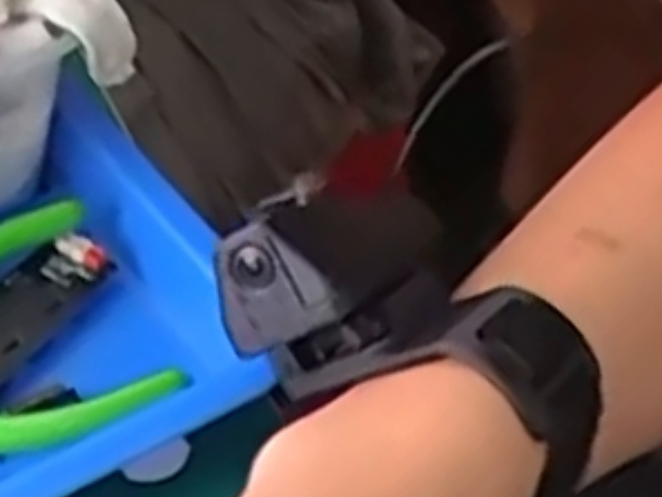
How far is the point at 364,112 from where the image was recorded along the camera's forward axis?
30.89 inches

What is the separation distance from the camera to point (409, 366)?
305 mm

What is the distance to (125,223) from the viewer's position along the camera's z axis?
0.380m

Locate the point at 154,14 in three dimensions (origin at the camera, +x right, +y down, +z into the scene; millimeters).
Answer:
(-101, -134, 766)

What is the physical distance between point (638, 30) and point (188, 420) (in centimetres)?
97.4

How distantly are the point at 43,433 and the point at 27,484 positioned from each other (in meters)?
0.021

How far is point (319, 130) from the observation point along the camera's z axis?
30.18 inches

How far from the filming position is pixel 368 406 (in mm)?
301

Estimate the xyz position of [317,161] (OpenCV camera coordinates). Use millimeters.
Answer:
(-8, -50, 775)

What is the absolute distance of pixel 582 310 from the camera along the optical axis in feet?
1.112

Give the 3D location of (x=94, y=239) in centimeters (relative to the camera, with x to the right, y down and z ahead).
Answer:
(-6.7, -0.3, 37.6)

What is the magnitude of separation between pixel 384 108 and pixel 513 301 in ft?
1.622

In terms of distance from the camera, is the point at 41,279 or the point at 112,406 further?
the point at 41,279

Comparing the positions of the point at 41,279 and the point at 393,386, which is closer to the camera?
the point at 393,386

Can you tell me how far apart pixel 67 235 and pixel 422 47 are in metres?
0.482

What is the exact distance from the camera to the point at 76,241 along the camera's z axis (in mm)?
372

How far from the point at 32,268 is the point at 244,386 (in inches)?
3.15

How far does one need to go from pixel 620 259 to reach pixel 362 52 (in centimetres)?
43.6

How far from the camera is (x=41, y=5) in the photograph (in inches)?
13.93

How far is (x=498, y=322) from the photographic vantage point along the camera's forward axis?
306 mm
